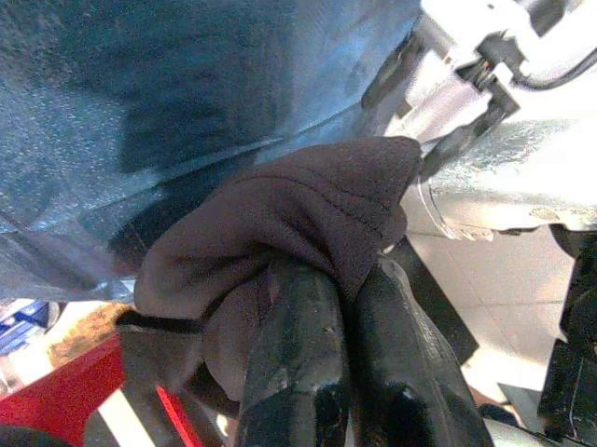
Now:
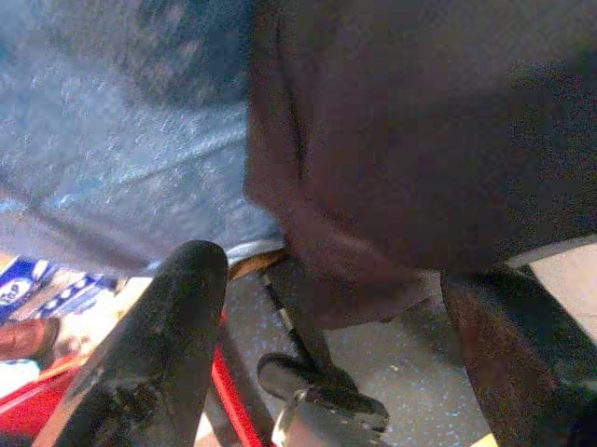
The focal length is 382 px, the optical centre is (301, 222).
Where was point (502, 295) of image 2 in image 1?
on the gripper
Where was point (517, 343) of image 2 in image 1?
on the gripper
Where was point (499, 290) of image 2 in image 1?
on the gripper
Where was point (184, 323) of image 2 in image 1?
on the gripper
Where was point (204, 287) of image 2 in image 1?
on the gripper
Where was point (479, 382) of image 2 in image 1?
on the gripper
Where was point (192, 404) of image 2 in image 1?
on the gripper
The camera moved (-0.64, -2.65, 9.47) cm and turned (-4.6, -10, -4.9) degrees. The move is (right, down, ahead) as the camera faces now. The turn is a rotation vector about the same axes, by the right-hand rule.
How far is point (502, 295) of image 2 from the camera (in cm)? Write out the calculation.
Match in image 1: it moves with the camera, so can't triangulate
Depth ≈ 7.4 cm
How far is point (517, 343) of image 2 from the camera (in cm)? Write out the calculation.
Match in image 1: it moves with the camera, so can't triangulate
Depth ≈ 6.6 cm
